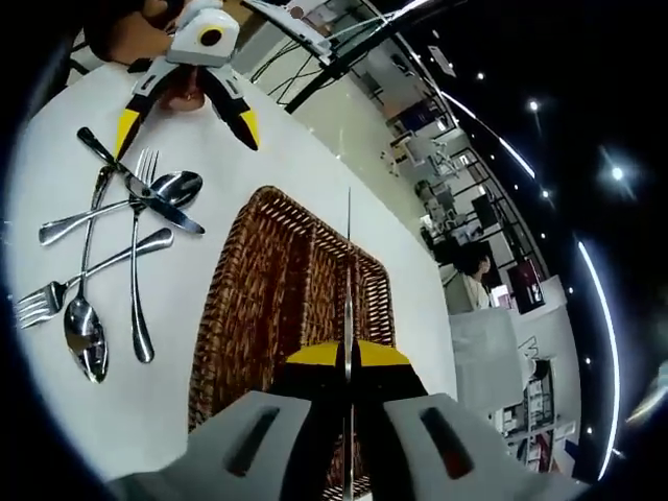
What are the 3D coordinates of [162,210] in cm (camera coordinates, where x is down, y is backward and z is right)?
(-3.1, -15.7, -18.0)

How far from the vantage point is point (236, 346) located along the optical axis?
17.2 centimetres

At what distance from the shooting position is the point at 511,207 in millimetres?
4193

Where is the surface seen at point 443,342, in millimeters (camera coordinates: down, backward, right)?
(334, -625, 319)

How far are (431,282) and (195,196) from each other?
737mm

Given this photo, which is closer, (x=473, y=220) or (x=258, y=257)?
(x=258, y=257)

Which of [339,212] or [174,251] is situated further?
[339,212]

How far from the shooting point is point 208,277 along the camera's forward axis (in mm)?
186

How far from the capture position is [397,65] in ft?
13.22

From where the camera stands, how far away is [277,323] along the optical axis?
21.7 centimetres

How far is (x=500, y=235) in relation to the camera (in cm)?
422.6

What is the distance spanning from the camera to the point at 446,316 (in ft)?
2.42

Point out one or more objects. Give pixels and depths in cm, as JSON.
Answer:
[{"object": "wicker cutlery tray", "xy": [273, 313], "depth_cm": 22.2}]

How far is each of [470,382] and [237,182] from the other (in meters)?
0.94

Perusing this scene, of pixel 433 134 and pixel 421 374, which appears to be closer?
pixel 421 374

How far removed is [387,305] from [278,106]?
0.47 meters

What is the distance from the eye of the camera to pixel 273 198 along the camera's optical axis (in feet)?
0.81

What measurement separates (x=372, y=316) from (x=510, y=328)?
0.77 m
